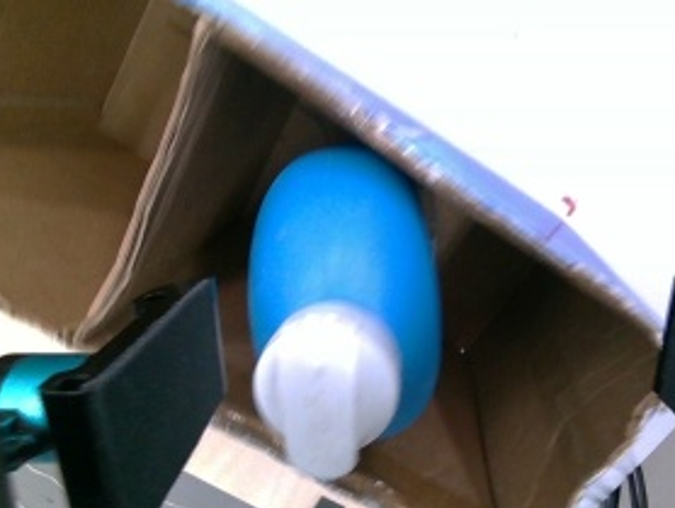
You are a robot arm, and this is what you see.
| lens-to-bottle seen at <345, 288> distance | 12.9 centimeters. |
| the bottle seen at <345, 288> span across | 5.1 centimeters. |
